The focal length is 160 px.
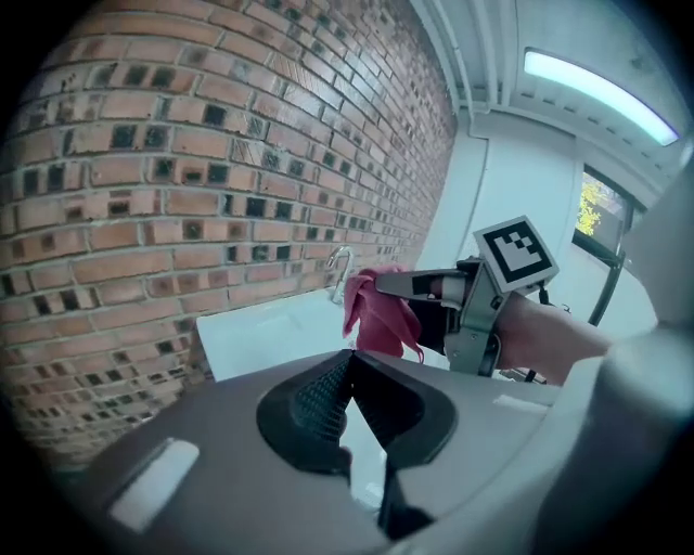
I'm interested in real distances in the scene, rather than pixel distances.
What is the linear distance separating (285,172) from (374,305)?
0.39 metres

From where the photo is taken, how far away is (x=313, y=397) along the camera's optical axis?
68mm

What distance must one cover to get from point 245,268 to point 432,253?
1.71 metres

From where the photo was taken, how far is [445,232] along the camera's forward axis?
152.6 cm

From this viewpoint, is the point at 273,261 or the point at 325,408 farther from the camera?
the point at 273,261

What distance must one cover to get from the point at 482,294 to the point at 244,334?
0.49m

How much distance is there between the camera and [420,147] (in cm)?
79.0

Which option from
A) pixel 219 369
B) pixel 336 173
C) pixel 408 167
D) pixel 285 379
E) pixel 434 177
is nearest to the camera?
pixel 285 379

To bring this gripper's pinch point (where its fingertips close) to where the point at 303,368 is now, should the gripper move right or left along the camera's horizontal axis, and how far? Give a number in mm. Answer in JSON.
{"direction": "left", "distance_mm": 34}

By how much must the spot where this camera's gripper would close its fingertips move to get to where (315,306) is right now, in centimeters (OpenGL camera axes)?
(-13.5, -6.2, -48.3)

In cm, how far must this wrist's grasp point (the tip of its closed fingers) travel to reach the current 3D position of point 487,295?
11.5

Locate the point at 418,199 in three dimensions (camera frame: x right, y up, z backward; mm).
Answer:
(486, 533, -1050)

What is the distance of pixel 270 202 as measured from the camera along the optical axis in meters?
0.37

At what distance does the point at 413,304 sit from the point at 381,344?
63mm

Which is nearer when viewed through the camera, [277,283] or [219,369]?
[219,369]

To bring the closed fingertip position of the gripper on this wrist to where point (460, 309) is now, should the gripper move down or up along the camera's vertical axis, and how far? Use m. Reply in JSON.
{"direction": "up", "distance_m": 0.022}

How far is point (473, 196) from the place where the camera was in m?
1.30

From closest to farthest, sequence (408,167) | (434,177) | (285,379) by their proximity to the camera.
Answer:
(285,379) → (408,167) → (434,177)

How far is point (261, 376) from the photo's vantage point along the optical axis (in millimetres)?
70

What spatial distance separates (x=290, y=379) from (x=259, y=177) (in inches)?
16.30

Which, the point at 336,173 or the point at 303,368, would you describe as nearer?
the point at 303,368

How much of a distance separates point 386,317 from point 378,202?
663mm

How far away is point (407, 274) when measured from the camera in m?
0.18

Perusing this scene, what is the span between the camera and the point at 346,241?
0.66 metres

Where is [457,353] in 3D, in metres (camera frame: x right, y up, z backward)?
(0.101, -0.074, -0.128)

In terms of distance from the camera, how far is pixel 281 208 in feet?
1.30

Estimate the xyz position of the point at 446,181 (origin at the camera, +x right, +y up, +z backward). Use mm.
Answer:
(1019, 987, -1438)
